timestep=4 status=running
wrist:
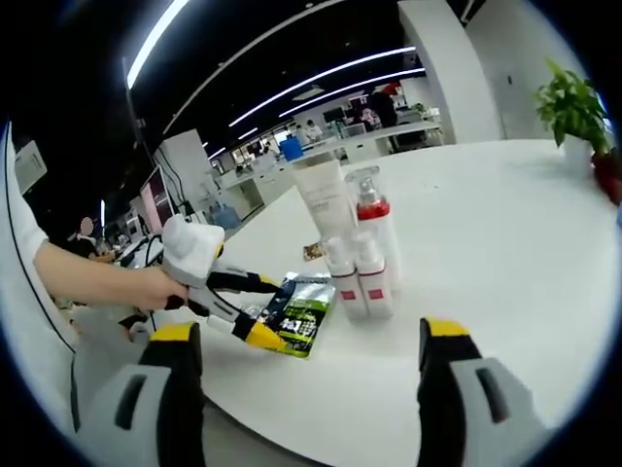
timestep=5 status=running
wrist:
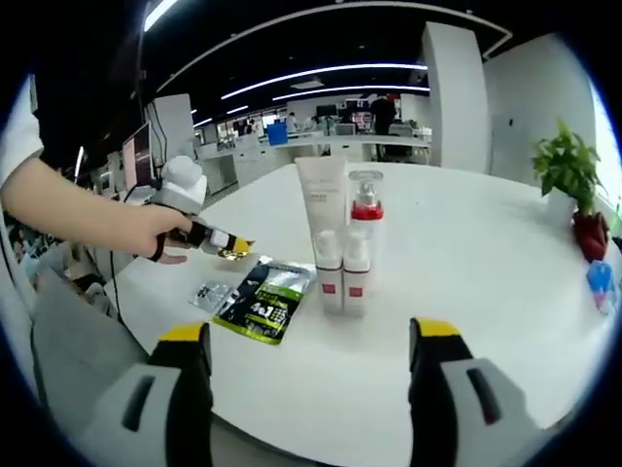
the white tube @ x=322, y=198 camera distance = 22.8 cm
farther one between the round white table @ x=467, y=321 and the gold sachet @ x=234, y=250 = the gold sachet
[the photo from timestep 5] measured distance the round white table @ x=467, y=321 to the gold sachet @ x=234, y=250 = 35.9 cm
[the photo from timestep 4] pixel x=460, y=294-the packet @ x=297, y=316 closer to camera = pixel x=460, y=294
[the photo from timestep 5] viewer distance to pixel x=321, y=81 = 454.2 cm
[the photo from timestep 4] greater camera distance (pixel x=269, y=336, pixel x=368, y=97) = pixel x=368, y=97
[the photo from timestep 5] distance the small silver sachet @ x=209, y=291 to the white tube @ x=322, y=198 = 24.3 cm
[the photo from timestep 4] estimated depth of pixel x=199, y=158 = 400.1 cm
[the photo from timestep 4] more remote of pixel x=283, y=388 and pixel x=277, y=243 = pixel x=277, y=243
